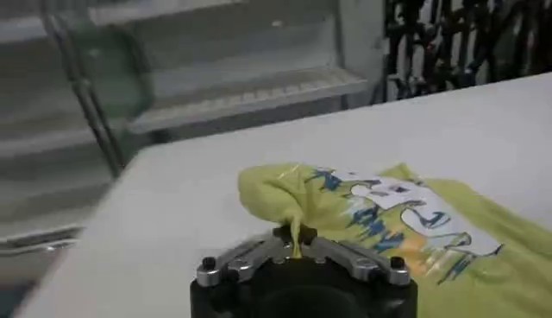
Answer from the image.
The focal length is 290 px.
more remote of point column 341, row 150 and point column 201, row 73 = Point column 201, row 73.
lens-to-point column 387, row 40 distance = 126.5 cm.
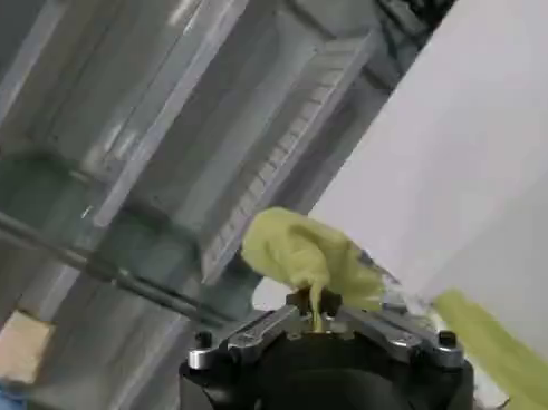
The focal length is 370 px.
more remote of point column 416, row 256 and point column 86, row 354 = Point column 86, row 354.
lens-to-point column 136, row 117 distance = 131.0 cm.
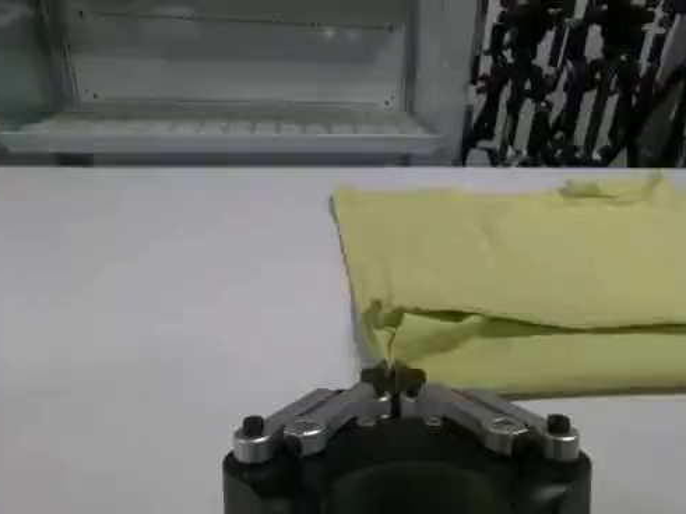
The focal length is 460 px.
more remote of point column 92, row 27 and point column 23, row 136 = Point column 92, row 27.
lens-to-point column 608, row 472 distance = 19.1 cm.
